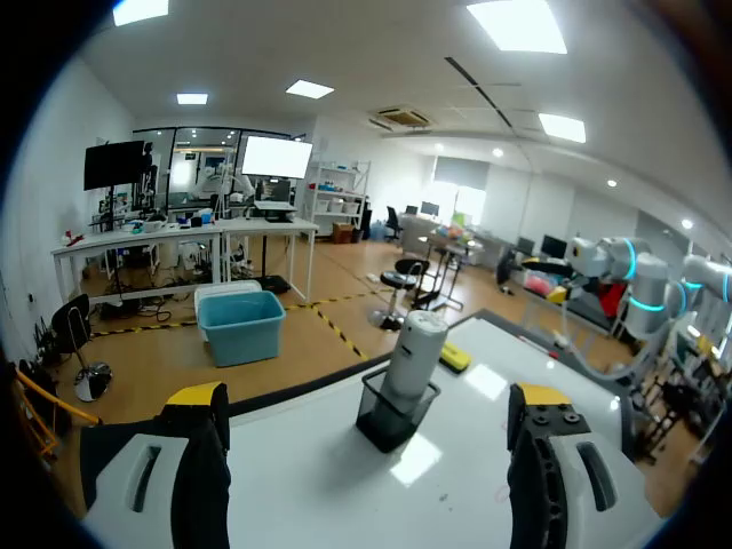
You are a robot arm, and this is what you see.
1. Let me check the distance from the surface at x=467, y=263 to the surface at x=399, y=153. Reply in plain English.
Just about 3.02 metres.
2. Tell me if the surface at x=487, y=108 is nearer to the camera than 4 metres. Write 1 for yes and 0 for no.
1
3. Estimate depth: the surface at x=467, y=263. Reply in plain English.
Somewhere near 5.17 metres.
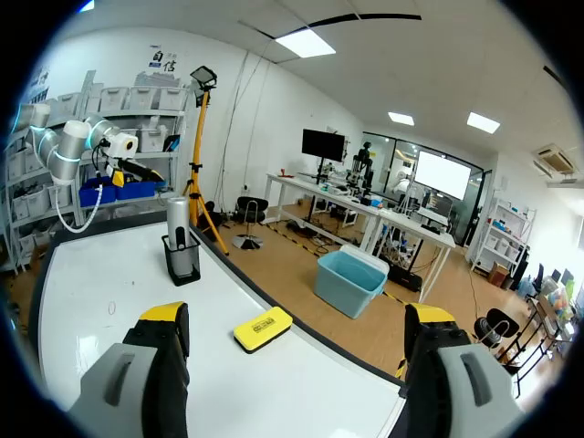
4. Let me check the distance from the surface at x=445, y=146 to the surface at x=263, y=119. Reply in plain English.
Just about 4.81 metres.
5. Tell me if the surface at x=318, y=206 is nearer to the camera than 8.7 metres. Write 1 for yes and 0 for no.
1
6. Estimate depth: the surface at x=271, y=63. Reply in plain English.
Somewhere near 2.33 metres.
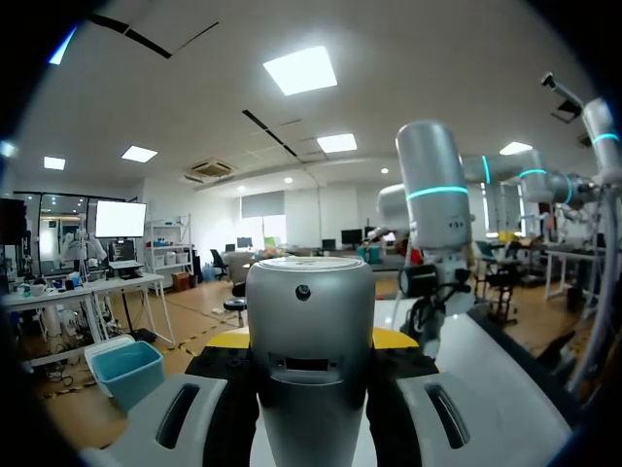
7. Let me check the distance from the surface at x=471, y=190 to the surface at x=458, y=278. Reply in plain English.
Just about 5.53 metres.
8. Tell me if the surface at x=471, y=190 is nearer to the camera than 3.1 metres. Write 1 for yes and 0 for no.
0
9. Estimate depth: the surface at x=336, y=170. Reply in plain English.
Somewhere near 4.38 metres.
